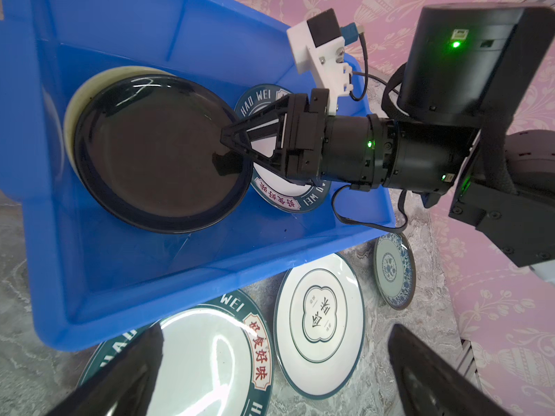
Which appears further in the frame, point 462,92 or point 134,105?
point 134,105

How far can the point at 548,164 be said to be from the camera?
0.475ft

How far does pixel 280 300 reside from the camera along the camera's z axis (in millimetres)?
292

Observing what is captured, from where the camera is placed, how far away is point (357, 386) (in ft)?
1.215

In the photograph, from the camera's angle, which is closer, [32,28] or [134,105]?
[32,28]

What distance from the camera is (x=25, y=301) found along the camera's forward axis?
0.175m

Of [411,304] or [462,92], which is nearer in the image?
[462,92]

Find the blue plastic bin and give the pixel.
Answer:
(118,288)

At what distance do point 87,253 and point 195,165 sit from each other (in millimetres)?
115

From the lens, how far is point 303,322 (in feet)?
1.058

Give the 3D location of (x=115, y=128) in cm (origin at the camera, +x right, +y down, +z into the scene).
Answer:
(-14.2, -6.5, 20.2)

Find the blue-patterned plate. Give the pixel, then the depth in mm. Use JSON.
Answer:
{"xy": [393, 269], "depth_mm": 486}

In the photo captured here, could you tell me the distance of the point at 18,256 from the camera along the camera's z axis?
176mm

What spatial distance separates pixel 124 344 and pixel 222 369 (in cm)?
10.2

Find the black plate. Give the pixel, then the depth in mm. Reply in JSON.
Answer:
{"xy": [158, 151], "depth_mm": 219}

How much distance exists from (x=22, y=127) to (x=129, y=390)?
133 mm

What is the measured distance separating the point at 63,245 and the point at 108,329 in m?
0.050

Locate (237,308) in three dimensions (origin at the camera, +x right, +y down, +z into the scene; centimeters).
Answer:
(-4.5, 10.5, 26.3)

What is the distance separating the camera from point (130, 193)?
19.9cm

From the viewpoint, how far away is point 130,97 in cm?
21.2
